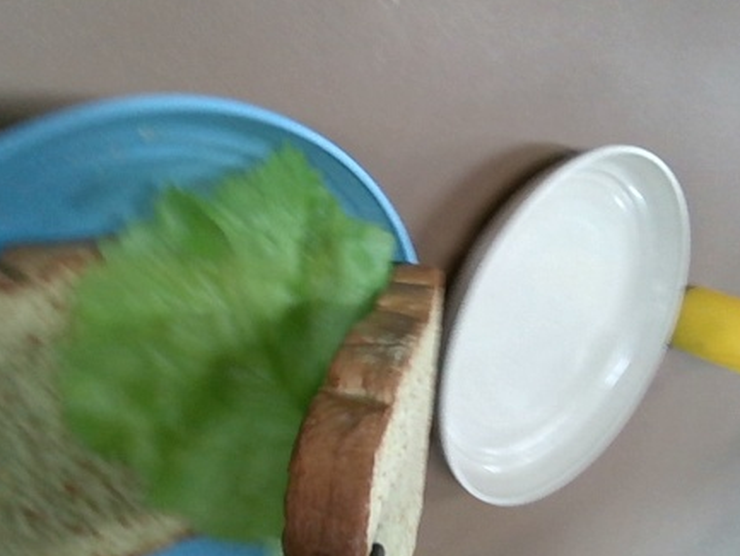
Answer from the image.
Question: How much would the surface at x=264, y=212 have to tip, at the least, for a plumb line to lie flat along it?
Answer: ~31 deg

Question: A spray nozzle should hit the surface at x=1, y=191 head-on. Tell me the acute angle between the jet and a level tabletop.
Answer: ~58 deg

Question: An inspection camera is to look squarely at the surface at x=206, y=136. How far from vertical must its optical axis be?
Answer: ~38 deg

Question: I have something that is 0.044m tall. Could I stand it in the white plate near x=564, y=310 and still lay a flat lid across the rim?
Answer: nope

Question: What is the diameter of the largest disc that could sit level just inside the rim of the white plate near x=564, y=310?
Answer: ~0.185m

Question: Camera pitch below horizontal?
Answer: ~47 deg

